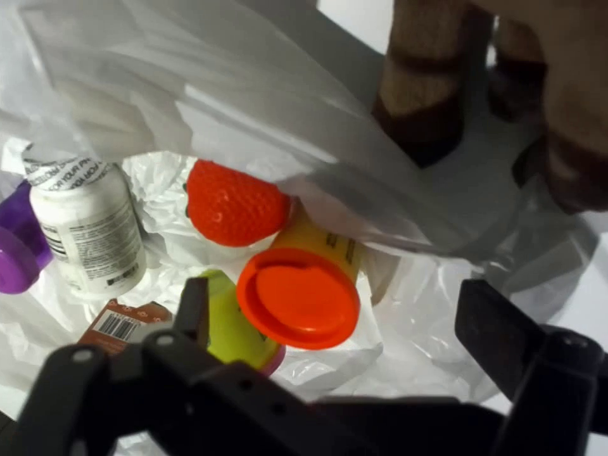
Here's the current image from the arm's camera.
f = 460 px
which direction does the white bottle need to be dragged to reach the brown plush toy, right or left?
right
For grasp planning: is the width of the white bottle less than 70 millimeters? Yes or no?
Yes
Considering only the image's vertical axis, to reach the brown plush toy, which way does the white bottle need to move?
up
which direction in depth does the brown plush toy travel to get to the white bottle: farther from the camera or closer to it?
farther
